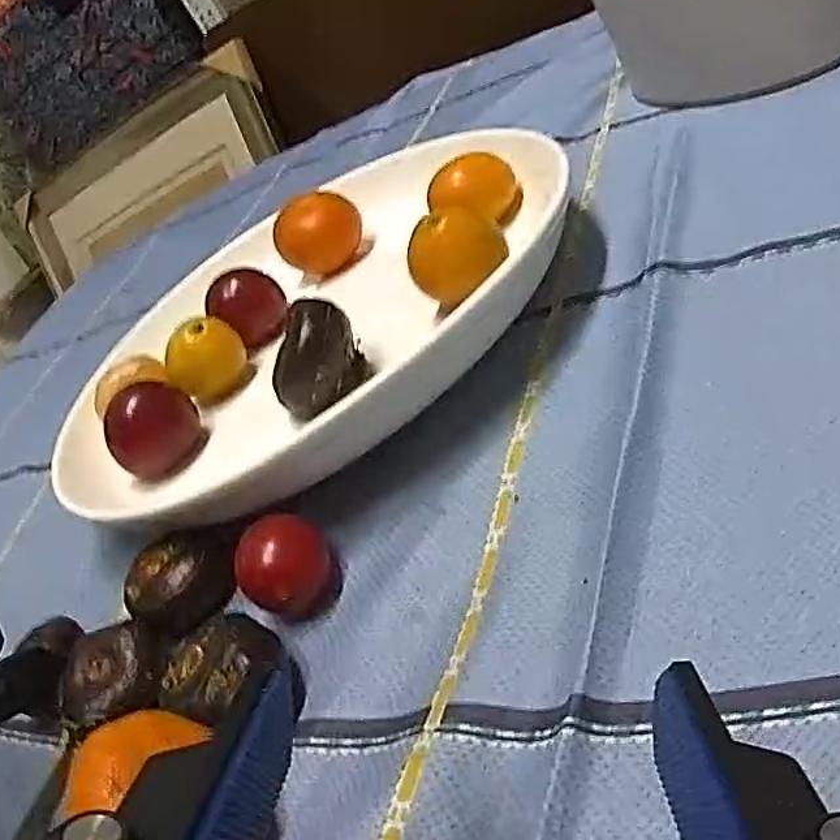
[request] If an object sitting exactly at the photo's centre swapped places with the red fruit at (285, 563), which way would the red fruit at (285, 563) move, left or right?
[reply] right
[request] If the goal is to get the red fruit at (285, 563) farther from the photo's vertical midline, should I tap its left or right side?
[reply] right
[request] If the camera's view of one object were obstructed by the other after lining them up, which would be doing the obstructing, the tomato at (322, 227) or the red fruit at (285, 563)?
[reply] the red fruit
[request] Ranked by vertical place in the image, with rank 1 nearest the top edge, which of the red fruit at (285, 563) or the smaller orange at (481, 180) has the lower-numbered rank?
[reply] the smaller orange
